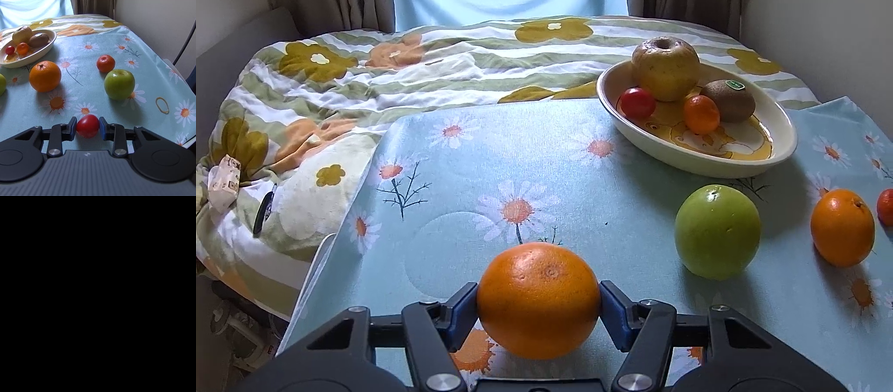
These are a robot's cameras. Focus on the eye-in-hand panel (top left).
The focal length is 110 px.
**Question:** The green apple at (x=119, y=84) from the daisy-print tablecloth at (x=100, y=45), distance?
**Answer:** Approximately 0.191 m

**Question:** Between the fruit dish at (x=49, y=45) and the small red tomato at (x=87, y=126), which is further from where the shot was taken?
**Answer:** The fruit dish

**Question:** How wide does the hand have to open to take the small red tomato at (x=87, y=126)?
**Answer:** Approximately 0.026 m

